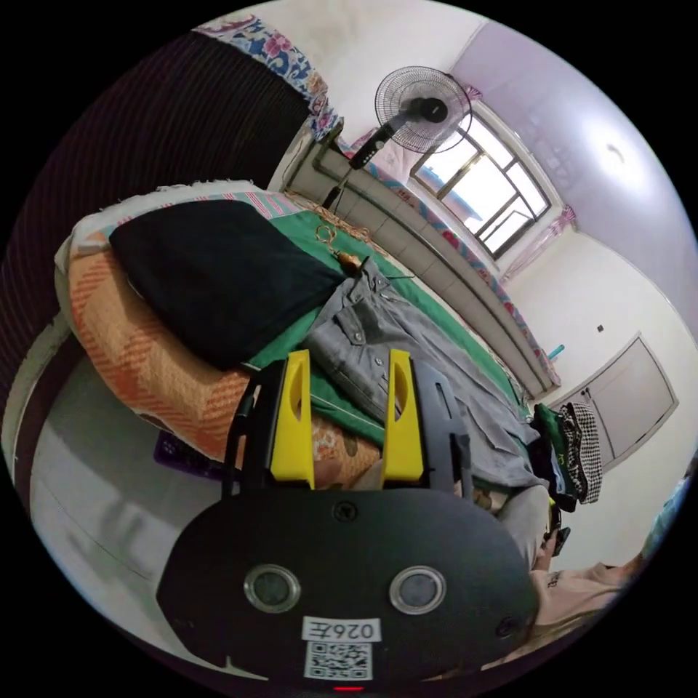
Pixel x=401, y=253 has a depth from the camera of one hundred fifty-eight centimetres.
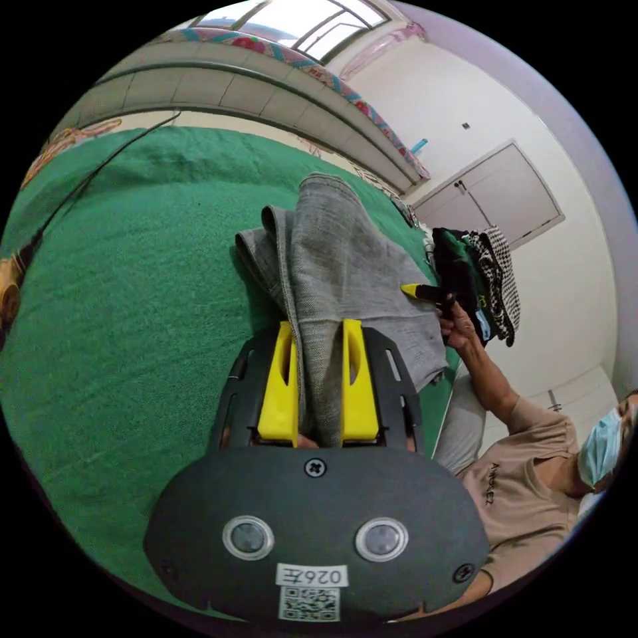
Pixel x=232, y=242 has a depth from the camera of twenty-one centimetres.
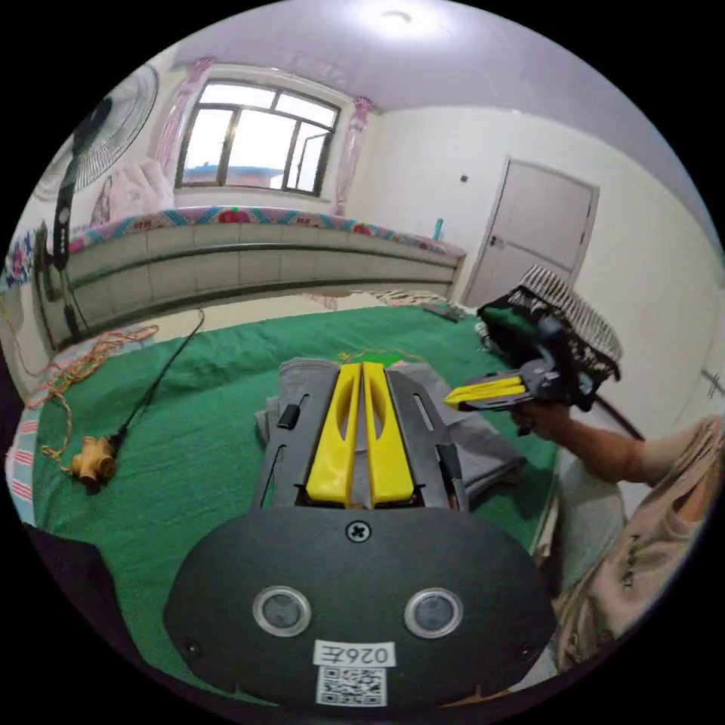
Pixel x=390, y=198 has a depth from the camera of three hundred nineteen centimetres.
